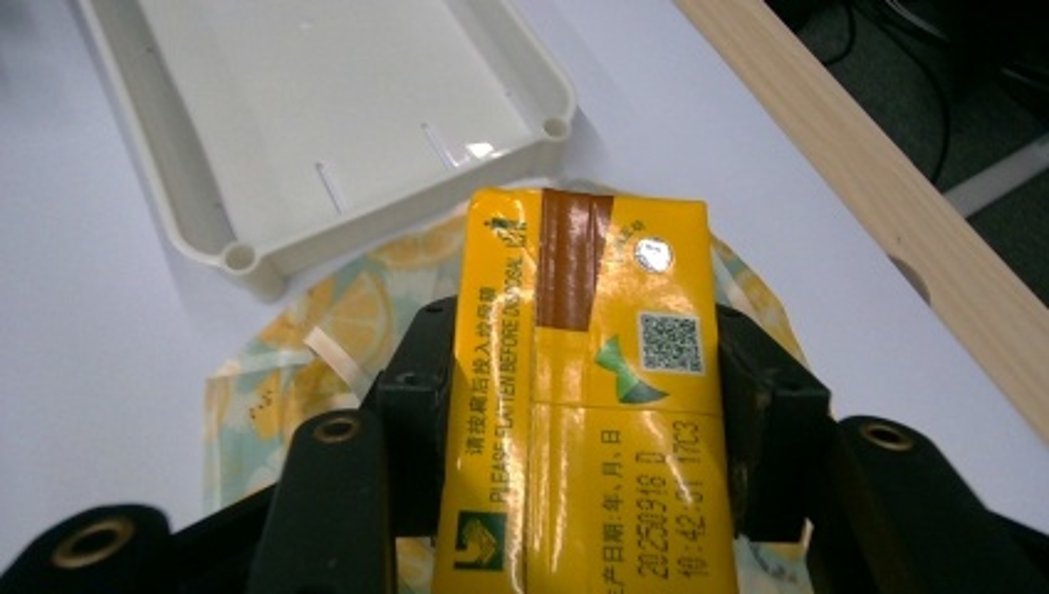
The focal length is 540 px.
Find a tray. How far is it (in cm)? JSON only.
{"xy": [322, 115], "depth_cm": 30.6}
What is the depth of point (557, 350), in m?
0.08
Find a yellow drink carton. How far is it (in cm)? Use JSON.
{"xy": [585, 503], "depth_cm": 7.4}
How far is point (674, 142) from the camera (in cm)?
33.3
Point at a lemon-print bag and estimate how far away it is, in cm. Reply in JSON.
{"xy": [308, 365], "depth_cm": 19.9}
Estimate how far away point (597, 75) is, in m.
0.35
